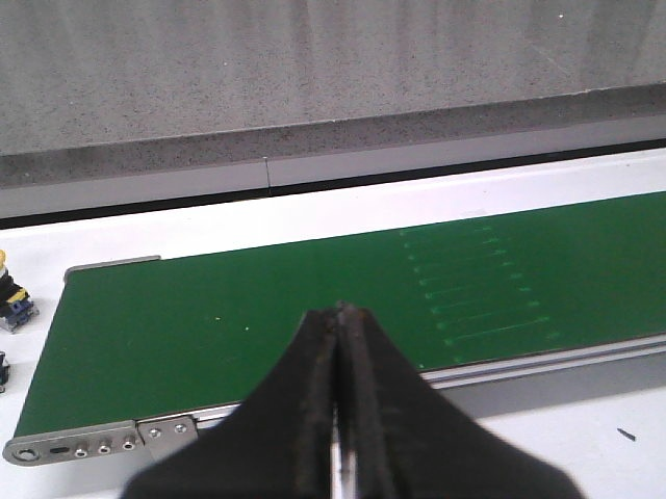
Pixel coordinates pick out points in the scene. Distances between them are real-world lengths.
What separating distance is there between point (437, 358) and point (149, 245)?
34.7 cm

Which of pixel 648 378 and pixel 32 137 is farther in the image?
pixel 32 137

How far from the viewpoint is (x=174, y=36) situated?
0.774 metres

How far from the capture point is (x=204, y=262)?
0.432m

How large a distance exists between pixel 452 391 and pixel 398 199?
0.259 m

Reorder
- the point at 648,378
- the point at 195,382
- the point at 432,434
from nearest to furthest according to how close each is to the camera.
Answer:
the point at 432,434, the point at 195,382, the point at 648,378

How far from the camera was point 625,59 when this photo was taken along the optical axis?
25.81 inches

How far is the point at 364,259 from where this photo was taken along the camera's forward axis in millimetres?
428

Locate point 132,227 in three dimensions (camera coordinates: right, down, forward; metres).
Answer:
(-0.228, 0.001, 0.582)

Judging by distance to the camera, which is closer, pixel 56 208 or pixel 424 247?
pixel 424 247

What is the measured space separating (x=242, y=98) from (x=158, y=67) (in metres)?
0.162

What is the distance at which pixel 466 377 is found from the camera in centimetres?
35.0

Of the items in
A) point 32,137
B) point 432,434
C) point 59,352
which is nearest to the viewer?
point 432,434

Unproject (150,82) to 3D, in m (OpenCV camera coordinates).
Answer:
(-0.233, -0.183, 0.652)

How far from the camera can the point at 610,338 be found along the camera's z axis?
35.5 centimetres

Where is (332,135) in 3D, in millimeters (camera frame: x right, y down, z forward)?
(-2, -103, 576)

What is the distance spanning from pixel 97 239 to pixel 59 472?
263 millimetres

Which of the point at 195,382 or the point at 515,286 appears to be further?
the point at 515,286

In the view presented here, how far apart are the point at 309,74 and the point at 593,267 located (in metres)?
0.411

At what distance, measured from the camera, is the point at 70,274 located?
0.426 m

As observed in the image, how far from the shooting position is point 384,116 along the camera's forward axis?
57.0 centimetres

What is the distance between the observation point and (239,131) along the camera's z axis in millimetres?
554

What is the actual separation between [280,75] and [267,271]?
330mm
